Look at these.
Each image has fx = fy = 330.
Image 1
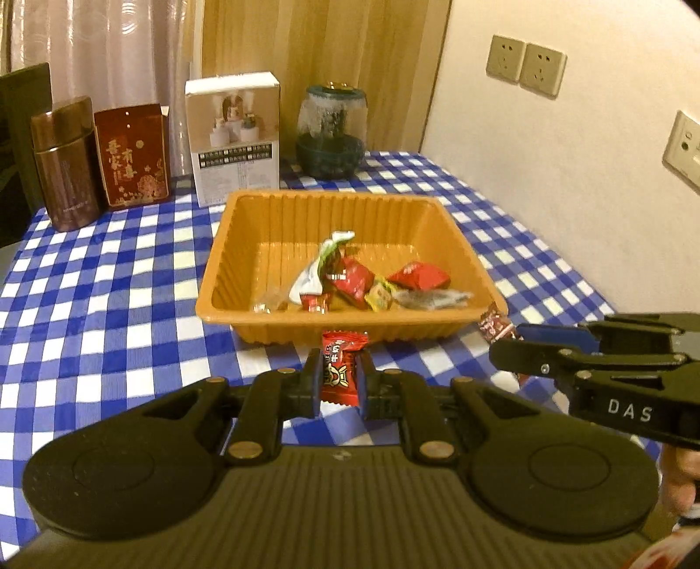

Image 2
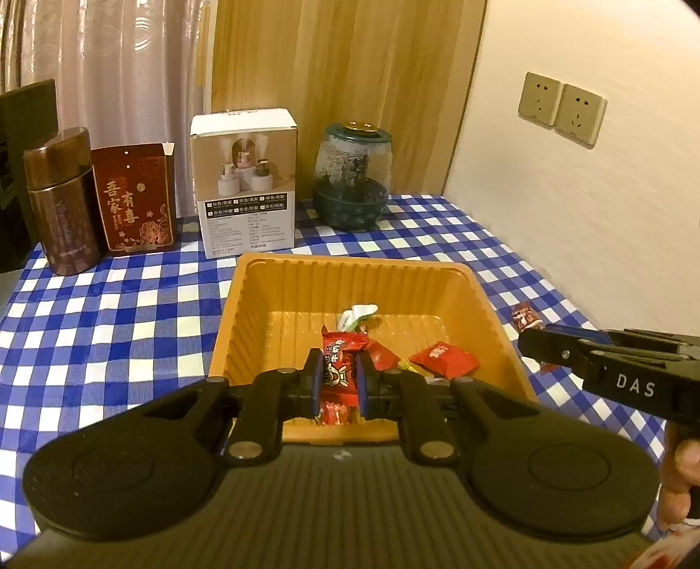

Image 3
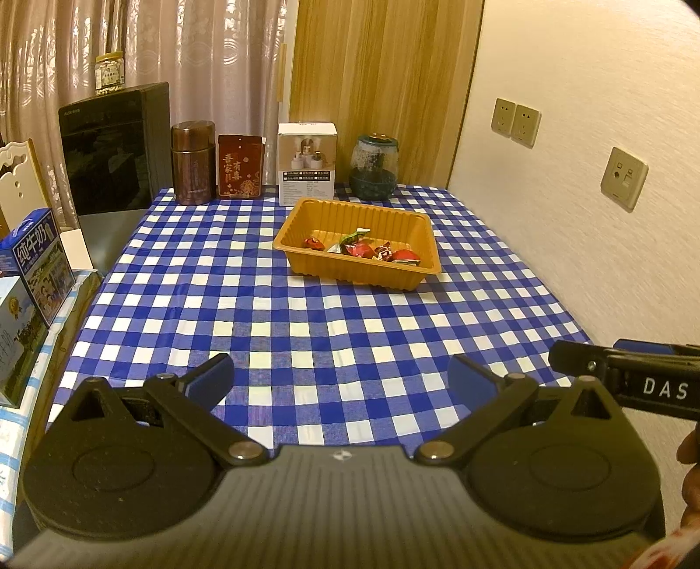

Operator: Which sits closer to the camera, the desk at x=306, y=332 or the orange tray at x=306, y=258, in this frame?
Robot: the desk
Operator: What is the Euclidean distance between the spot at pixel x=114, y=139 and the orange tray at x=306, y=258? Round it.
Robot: 75 cm
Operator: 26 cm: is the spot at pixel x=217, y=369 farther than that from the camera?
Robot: no
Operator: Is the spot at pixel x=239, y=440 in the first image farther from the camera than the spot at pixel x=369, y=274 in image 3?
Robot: no
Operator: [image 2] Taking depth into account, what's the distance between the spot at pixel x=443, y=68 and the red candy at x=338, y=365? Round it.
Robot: 62 cm
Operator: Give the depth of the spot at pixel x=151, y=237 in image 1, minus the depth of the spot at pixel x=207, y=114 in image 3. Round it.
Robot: -105 cm
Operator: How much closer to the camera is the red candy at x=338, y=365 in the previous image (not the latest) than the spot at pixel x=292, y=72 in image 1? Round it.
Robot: 36 cm
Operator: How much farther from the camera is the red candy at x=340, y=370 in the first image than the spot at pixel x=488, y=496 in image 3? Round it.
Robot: 10 cm
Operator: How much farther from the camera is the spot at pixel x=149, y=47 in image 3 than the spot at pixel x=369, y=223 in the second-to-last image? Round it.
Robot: 58 cm
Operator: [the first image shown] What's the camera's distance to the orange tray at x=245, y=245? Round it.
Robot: 37 cm
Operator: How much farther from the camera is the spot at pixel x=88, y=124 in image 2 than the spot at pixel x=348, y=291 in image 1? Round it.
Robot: 59 cm
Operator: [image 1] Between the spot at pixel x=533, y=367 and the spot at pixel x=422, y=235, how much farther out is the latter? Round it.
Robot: 28 cm
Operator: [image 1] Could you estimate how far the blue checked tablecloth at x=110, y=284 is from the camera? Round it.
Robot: 32 cm
